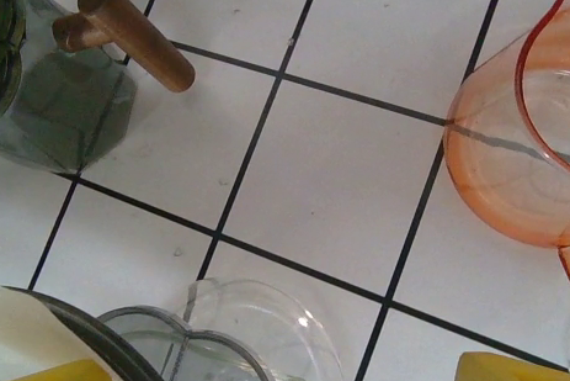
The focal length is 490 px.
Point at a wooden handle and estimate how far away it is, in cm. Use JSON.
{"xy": [104, 5], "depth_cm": 20.6}
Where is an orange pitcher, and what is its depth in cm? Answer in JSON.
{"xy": [555, 132], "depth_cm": 24.8}
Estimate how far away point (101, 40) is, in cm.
22.5
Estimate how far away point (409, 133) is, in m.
0.26
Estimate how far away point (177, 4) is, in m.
0.31
